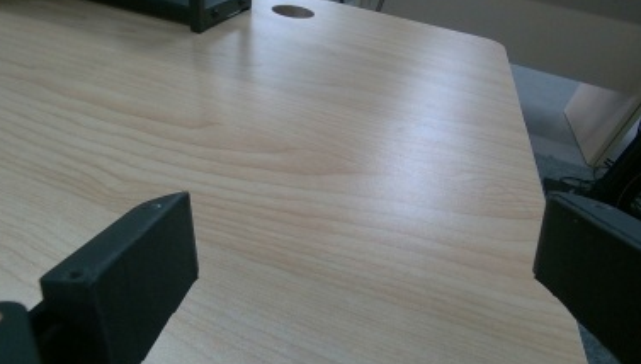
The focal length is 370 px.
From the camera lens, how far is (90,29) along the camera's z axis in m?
0.31

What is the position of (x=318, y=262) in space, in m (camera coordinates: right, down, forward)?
(-0.001, 0.034, 0.157)

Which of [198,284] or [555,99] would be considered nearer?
[198,284]

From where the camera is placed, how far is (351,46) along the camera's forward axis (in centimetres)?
36.5

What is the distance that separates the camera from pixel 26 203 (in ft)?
0.54

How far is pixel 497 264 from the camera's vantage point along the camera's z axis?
0.551 ft

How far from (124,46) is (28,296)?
226 millimetres

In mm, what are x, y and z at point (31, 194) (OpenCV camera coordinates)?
(-127, 6, 167)

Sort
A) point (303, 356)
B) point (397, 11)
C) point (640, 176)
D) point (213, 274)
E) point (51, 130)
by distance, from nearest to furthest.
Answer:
point (303, 356) < point (213, 274) < point (51, 130) < point (640, 176) < point (397, 11)

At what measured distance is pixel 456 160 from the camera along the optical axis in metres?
0.23

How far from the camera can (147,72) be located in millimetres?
268

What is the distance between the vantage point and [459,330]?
0.14m

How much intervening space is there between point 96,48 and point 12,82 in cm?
6.8

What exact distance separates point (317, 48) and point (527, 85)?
2.24 metres

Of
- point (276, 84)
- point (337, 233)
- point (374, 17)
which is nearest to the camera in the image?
point (337, 233)

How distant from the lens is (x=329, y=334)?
0.13 meters

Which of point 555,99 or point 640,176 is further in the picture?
point 555,99

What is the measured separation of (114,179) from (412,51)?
30.8cm

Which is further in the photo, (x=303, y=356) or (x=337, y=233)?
(x=337, y=233)

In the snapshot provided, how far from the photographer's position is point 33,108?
0.22 metres

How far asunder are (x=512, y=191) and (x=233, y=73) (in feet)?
0.70

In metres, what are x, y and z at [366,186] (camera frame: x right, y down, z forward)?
(0.025, 0.002, 0.201)

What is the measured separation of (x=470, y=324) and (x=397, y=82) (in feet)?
0.73
